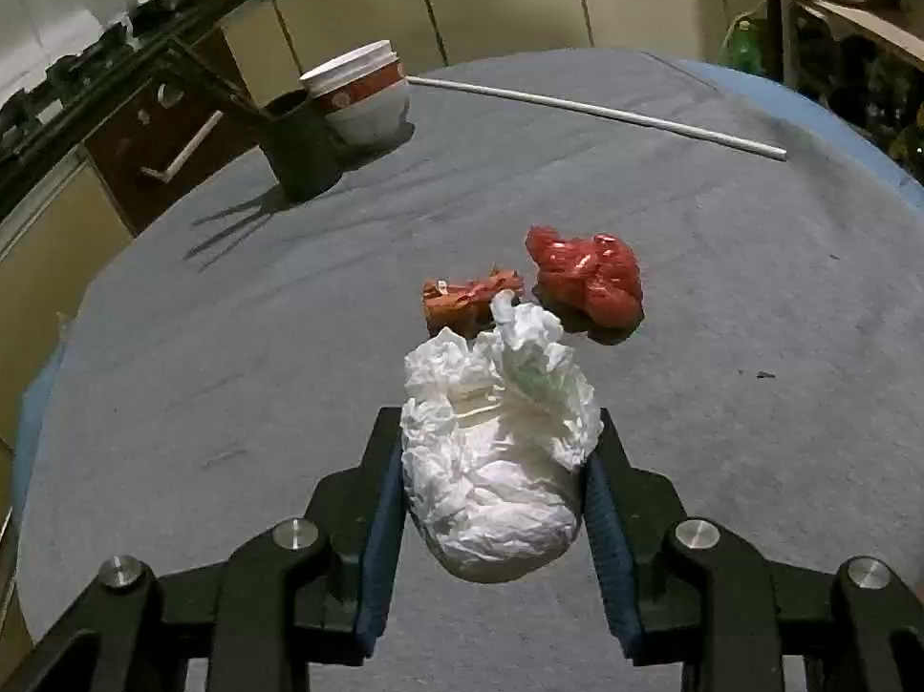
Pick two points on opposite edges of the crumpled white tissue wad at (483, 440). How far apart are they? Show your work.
Actual size ~ 3.6 cm
Edges: (404, 440), (598, 440)
Apparent size = 598 - 404 = 194 px
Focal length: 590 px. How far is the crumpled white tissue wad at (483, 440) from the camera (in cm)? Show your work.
Distance from the camera = focal length * actual size / apparent size = 590 * 3.6 / 194 = 10.9 cm
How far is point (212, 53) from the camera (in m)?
1.122
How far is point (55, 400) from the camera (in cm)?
45.8
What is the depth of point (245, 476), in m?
0.349
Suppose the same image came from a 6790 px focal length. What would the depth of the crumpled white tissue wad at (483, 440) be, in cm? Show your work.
Distance from the camera = focal length * actual size / apparent size = 6790 * 3.6 / 194 = 126.0 cm
